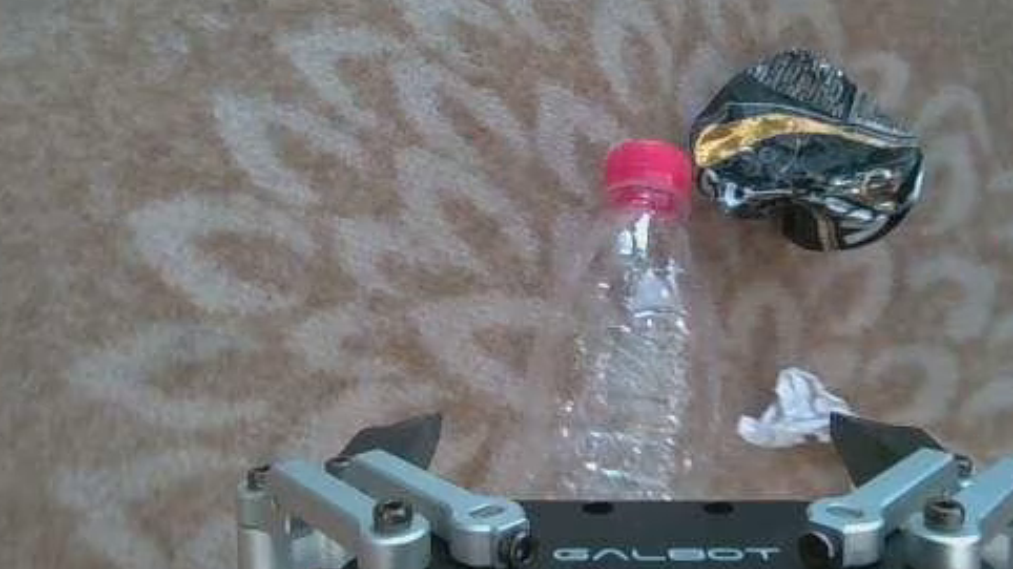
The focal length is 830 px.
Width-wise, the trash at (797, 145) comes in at 9.2 centimetres.
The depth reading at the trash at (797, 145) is 34.0 centimetres.
